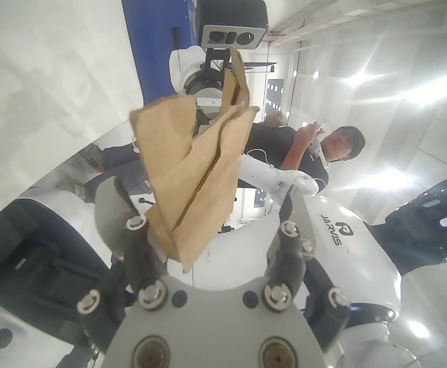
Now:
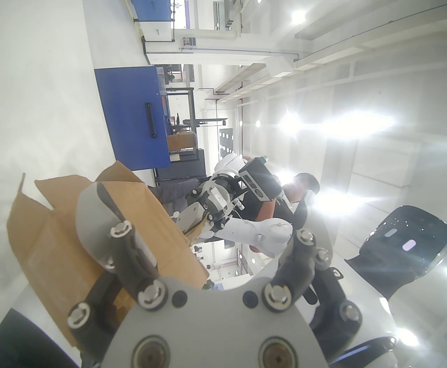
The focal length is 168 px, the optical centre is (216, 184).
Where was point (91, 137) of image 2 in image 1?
[112, 59]
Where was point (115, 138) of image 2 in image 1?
[142, 68]
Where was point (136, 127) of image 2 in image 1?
[163, 56]
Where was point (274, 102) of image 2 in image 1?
[341, 48]
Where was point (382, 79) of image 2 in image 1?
out of view
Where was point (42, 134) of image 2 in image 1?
[59, 45]
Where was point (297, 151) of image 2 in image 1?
[357, 114]
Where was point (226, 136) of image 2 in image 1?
[275, 88]
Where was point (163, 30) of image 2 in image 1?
out of view
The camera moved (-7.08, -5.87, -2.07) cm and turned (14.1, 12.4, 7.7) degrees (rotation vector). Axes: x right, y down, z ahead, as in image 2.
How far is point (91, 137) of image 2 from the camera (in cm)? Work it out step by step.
In image 1: (112, 59)
Lens distortion: too large to triangulate
Depth by eye ≈ 44.4 cm
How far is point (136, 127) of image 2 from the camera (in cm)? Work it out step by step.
In image 1: (163, 56)
Lens distortion: too large to triangulate
Depth by eye ≈ 67.3 cm
